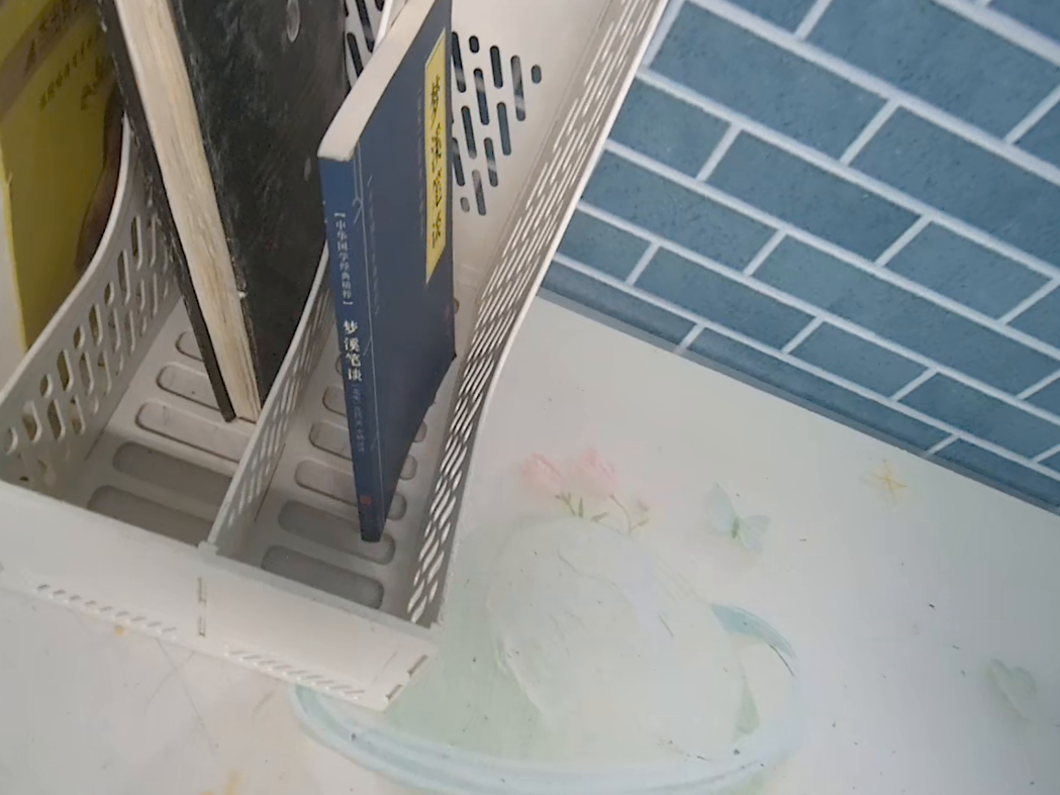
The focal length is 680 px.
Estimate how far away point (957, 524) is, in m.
0.475
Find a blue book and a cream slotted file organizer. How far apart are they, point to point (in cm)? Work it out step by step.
Blue book: at (384, 146), depth ~ 21.2 cm
Cream slotted file organizer: at (54, 525), depth ~ 22.4 cm
Gap across the image ~ 15.6 cm
Depth gap = 22.4 - 21.2 = 1.2 cm
Distance = sqrt(gap across the image**2 + depth gap**2) = sqrt(15.6**2 + 1.2**2) = 15.6 cm
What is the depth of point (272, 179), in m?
0.270
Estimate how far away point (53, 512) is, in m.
0.215
